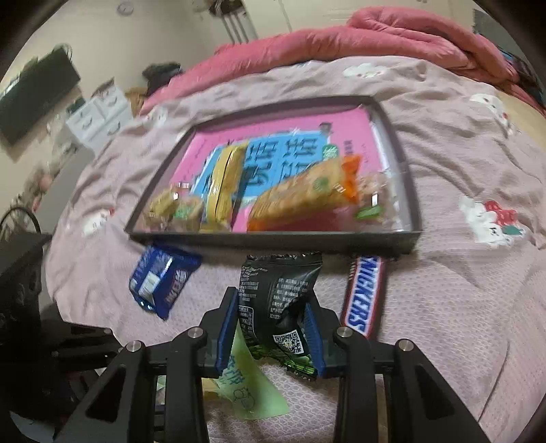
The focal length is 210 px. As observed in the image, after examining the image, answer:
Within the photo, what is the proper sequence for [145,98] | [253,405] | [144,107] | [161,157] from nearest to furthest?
[253,405], [161,157], [144,107], [145,98]

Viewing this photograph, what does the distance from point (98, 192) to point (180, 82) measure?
0.530m

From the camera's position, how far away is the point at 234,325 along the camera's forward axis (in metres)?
0.099

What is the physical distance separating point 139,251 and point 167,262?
0.230 ft

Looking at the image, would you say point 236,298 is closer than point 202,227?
Yes

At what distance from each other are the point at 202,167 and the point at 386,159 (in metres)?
0.236

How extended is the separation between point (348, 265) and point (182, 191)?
0.186 m

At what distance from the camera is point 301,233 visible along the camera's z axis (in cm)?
13.8

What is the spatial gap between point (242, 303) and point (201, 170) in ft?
0.730

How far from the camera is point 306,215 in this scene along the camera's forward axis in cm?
13.8

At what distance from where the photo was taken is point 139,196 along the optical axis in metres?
0.308

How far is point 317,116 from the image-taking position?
10.12 inches

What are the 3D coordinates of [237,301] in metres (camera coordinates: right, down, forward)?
(-0.018, 0.034, 0.109)

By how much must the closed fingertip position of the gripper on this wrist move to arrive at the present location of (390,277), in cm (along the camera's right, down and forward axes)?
(8.4, -0.8, 0.1)

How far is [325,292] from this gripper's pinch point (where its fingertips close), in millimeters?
42

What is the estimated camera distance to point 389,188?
0.452 ft

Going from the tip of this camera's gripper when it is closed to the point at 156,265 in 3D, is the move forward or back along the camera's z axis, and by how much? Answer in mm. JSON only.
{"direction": "forward", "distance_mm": 49}

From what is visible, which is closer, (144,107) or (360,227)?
(360,227)

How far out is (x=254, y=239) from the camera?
15.7 centimetres

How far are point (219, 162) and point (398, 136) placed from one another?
0.183m

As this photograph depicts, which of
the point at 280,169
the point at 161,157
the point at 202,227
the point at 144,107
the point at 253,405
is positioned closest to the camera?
the point at 253,405

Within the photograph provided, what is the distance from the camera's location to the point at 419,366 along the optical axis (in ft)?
0.168

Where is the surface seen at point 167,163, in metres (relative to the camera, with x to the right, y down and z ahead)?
(-0.155, -0.112, 0.273)

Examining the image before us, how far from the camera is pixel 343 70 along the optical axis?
1.018 ft

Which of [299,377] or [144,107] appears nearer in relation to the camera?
[299,377]

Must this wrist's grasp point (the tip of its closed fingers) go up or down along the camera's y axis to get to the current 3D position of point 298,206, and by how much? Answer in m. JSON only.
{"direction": "up", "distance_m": 0.057}

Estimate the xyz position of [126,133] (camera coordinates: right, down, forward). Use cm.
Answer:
(-42.9, -31.2, 45.5)
